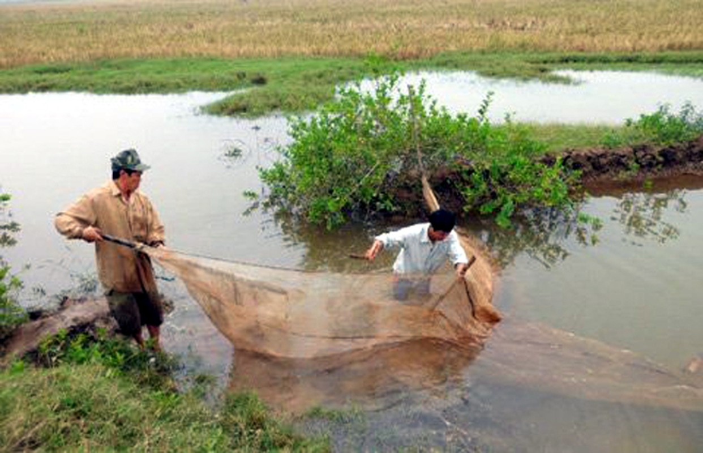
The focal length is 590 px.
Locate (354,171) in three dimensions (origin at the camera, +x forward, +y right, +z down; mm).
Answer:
(7293, 32, -679)

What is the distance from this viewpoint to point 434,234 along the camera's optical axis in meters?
4.15

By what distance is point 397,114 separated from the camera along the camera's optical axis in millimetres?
7219

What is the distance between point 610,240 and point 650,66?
36.0 feet

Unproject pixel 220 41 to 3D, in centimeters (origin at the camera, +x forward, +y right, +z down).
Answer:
(2284, -510, -722)

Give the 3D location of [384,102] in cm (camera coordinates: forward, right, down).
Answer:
(719, 40, -152)

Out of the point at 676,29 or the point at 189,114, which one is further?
the point at 676,29

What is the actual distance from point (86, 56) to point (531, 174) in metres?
18.1

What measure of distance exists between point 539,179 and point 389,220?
1.91 metres

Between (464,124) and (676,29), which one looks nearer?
(464,124)

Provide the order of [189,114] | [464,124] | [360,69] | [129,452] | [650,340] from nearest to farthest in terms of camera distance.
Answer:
[129,452]
[650,340]
[464,124]
[189,114]
[360,69]

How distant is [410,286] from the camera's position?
4219mm

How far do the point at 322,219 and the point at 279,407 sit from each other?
3502 millimetres

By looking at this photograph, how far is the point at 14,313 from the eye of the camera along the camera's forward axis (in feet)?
16.1

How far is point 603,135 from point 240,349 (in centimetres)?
705

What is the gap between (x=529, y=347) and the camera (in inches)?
181

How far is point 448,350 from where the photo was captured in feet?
15.0

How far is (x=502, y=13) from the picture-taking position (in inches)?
1212

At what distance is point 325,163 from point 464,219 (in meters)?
1.94

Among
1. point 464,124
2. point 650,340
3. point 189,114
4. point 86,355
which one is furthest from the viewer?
point 189,114

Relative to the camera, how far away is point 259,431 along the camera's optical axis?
3.51m

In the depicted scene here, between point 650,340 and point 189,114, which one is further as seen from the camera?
point 189,114

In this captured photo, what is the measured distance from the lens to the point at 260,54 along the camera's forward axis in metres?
19.8
